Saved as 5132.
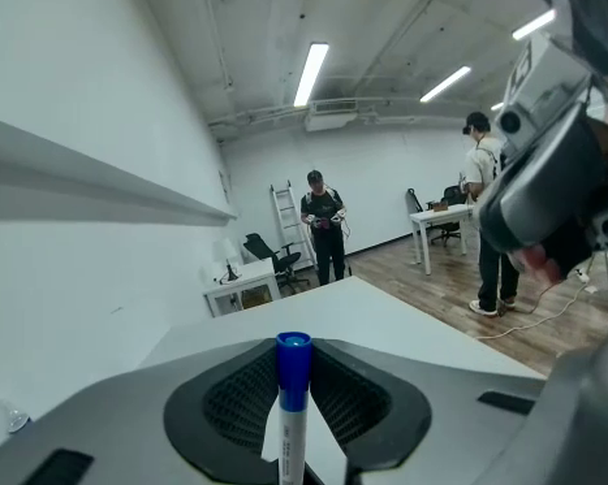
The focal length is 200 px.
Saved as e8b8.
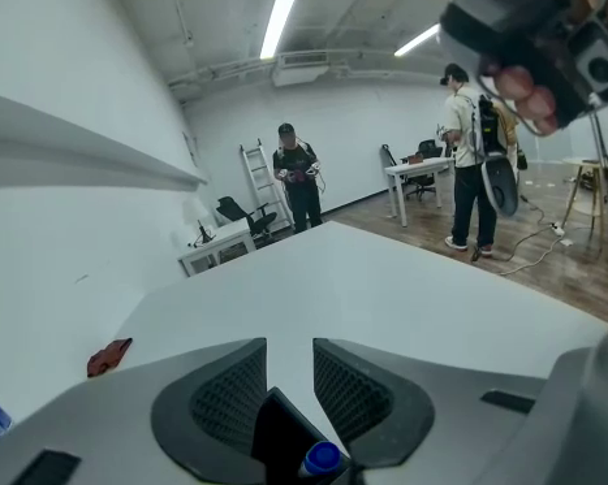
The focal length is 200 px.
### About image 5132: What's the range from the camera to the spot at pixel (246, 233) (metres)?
4.15 metres

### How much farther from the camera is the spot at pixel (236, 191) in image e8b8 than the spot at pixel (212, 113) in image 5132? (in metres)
1.20 metres

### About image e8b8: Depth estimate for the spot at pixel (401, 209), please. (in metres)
2.45 metres

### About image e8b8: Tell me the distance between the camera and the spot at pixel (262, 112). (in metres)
3.67 metres

